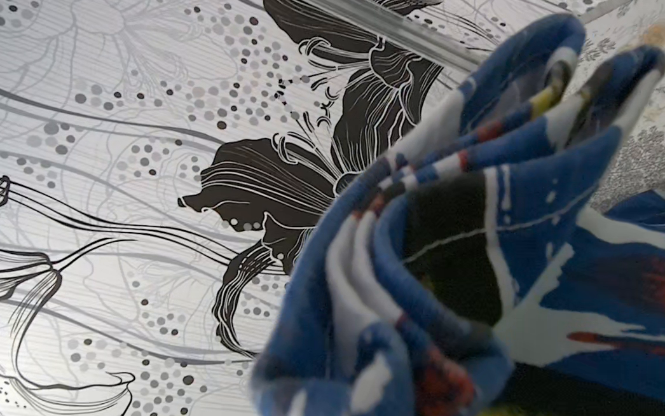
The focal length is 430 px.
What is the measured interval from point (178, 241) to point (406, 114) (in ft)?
1.535

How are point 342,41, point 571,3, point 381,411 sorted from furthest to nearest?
point 342,41, point 571,3, point 381,411

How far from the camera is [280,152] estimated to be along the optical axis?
0.767 m

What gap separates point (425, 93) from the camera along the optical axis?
84.1cm

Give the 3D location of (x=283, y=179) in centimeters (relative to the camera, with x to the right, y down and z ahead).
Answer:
(-8.4, -4.9, 76.9)

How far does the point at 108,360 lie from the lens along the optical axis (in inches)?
27.72

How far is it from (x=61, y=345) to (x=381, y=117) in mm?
627

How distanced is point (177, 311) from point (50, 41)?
428mm

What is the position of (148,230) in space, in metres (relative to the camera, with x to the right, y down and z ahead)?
(-0.290, 0.032, 0.712)

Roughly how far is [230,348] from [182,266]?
15.4cm

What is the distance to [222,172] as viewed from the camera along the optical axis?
0.741 meters

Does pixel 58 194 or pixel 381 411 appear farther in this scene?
pixel 58 194

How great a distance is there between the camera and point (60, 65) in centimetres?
67.2

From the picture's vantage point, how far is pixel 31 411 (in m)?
0.678

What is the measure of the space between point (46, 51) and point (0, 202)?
216 mm

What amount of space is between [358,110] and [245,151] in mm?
221

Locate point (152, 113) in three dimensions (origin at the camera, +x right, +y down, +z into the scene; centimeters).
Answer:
(-28.4, -14.3, 70.8)

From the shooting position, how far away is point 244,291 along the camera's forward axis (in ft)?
2.485

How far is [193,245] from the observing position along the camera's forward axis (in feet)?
2.402

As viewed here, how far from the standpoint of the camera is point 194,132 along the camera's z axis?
0.727 m

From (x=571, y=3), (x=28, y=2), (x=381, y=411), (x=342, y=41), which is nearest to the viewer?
(x=381, y=411)

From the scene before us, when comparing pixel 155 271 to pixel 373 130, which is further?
pixel 373 130

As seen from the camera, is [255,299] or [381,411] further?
[255,299]
